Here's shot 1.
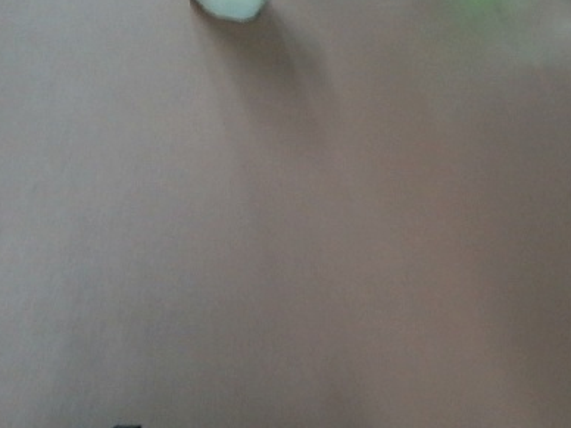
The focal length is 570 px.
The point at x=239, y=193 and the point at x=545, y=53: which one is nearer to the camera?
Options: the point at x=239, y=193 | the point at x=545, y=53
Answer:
the point at x=239, y=193
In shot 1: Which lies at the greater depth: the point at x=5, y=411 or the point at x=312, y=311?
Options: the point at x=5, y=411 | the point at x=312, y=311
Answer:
the point at x=312, y=311
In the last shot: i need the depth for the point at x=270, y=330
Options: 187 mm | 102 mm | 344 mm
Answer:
344 mm
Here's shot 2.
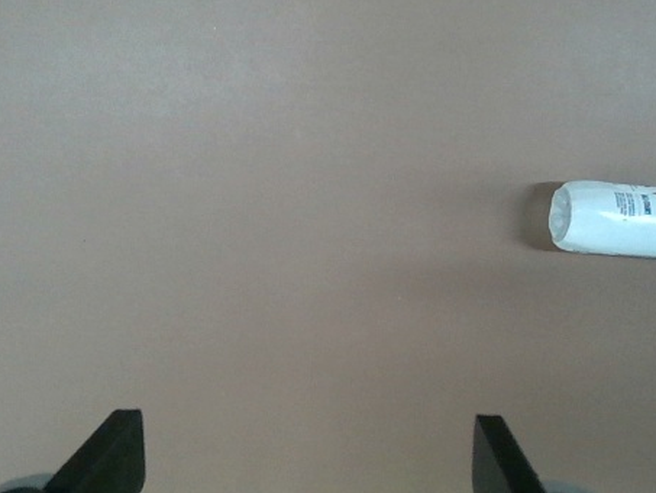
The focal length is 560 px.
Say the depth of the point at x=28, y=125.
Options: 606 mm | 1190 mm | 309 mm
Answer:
606 mm
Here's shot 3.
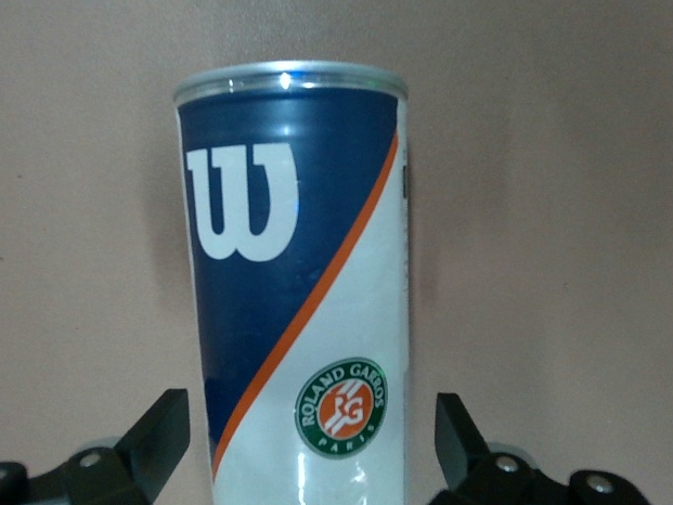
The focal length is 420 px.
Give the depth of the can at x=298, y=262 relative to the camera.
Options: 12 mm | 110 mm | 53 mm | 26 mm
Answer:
110 mm
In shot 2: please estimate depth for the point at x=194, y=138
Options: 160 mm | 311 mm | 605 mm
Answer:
605 mm
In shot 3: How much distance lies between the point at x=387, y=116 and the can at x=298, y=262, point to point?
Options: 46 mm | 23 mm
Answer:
46 mm
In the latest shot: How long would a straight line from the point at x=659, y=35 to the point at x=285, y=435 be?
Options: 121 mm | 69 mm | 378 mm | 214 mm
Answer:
214 mm
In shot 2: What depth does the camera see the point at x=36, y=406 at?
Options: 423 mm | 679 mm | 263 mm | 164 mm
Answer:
679 mm
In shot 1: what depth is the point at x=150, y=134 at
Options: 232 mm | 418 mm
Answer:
418 mm
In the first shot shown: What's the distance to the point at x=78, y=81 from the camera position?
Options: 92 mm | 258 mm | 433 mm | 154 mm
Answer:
433 mm
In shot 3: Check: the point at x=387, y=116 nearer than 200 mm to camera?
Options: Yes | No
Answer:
Yes
